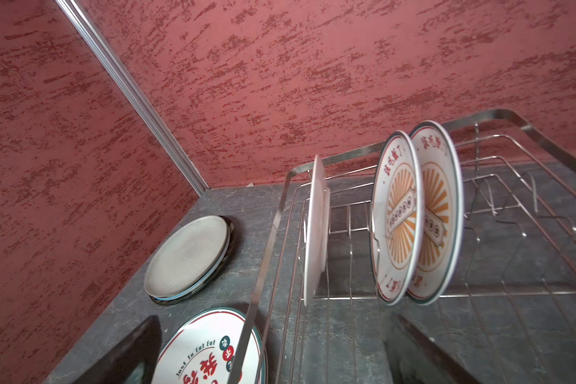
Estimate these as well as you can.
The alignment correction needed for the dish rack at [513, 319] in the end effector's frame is 249 millimetres to the right and 120 millimetres down.
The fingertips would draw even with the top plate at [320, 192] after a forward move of 163 millimetres.
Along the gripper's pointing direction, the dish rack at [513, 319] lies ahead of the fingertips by 91 millimetres.
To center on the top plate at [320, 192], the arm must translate right.
